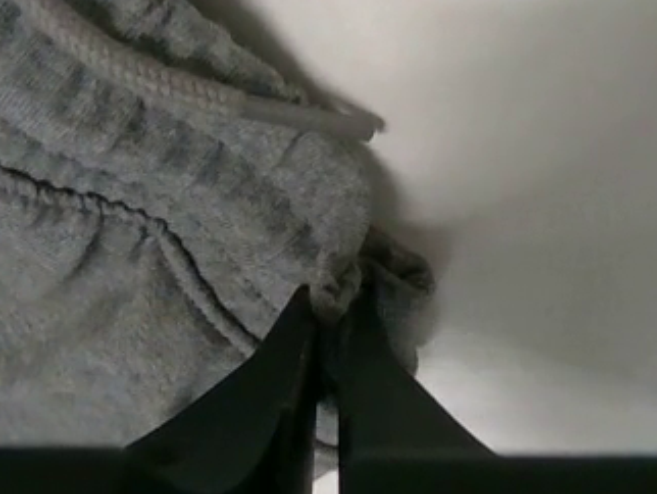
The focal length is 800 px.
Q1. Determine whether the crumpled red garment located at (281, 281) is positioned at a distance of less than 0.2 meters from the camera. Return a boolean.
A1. No crumpled red garment in view, so I can't say.

Q2. Point to the waistband.
A2. (380, 272)

